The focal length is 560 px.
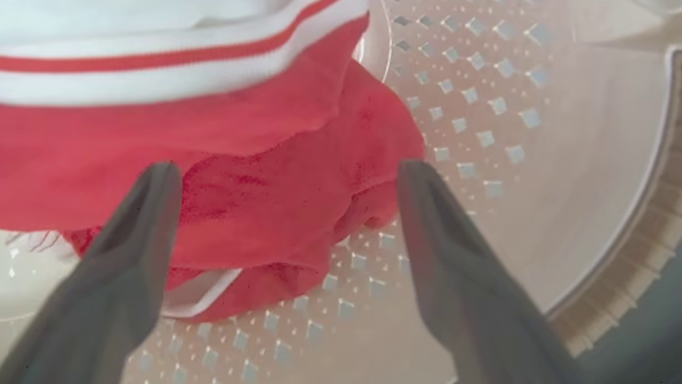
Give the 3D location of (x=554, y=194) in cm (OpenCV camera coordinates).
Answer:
(7.3, 0.0, 20.1)

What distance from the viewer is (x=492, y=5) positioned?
0.726ft

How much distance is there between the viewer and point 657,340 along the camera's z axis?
1.353ft

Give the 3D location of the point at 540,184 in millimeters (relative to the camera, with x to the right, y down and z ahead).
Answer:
(70, -3, 208)

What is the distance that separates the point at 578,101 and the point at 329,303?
114mm

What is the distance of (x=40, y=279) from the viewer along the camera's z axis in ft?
0.84

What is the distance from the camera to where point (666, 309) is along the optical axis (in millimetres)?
404

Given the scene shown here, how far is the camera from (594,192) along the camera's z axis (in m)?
0.19

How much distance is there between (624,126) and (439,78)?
0.288 ft

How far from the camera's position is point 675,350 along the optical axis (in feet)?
1.38

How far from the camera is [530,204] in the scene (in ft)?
0.68

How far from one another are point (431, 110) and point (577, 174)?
0.249 feet

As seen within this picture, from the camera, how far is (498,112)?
22.9 cm

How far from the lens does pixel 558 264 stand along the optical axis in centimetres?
18.6

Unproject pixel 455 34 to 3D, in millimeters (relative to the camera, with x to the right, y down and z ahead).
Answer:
(48, -67, 241)
